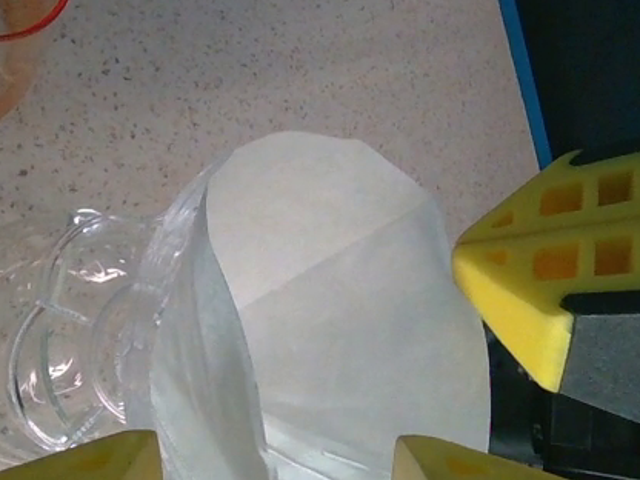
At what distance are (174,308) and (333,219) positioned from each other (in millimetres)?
62

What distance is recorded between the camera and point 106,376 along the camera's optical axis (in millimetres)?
280

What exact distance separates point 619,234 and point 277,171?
3.05 inches

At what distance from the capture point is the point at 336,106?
16.93 inches

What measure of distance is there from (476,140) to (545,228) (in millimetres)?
442

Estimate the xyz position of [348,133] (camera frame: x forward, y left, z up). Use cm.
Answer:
(43.6, -2.0, 7.7)

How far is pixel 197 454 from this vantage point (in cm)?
10.7

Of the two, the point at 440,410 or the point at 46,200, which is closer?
the point at 440,410

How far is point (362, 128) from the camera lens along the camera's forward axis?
449 millimetres

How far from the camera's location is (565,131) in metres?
0.705

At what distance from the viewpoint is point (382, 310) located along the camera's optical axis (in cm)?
16.8

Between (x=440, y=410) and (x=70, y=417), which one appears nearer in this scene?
(x=440, y=410)

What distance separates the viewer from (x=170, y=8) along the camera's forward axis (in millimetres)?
332

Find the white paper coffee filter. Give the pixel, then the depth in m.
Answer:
[345,294], 0.167 m

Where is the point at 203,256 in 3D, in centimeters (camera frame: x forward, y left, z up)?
(10.5, 2.1, -0.3)

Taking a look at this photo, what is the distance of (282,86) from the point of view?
0.393 meters

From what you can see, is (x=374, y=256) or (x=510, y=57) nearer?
(x=374, y=256)

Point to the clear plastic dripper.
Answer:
(39, 354)

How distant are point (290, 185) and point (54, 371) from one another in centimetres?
17.9
